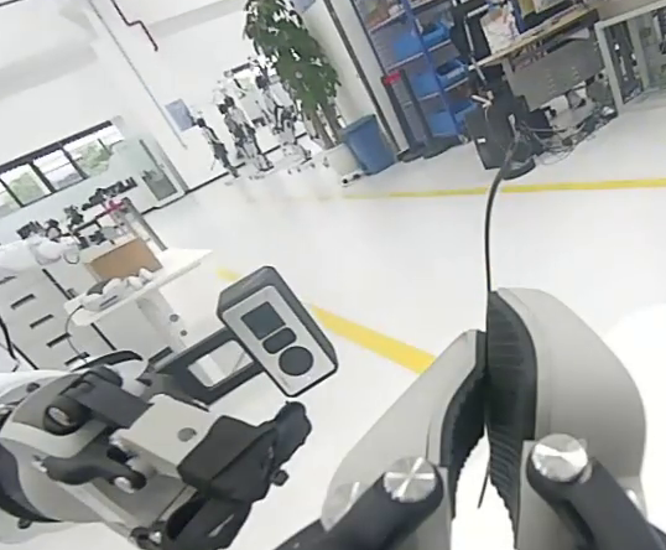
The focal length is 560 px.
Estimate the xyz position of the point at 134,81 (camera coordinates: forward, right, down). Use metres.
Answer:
(7.248, -2.033, -2.104)

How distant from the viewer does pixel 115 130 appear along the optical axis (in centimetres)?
721.4

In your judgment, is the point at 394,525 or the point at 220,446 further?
the point at 220,446

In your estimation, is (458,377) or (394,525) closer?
(394,525)

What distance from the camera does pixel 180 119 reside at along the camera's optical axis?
725.0 cm

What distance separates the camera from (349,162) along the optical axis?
585.3 cm

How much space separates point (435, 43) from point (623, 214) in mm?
2959

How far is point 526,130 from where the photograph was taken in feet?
12.062

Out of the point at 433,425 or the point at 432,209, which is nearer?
the point at 433,425

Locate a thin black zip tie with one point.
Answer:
(488, 237)

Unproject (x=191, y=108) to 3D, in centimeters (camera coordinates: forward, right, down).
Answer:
(722.9, -146.4, -185.8)

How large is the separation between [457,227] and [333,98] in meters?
2.767

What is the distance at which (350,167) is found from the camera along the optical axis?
19.203 feet

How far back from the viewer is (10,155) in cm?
687.3

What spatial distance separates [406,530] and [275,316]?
0.240m

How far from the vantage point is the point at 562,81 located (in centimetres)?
366.0

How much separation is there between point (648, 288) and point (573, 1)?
8.974 ft

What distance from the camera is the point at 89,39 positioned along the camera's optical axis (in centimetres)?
716.6
